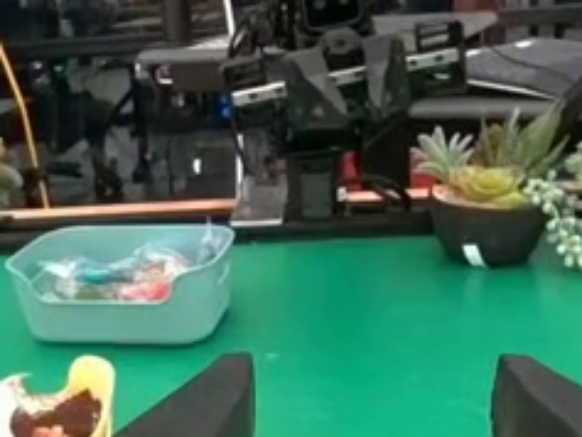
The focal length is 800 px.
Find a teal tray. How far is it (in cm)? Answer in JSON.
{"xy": [168, 322], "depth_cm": 54.4}
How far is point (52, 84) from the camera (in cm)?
341.6
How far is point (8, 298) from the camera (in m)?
0.662
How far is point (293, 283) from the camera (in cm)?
65.6
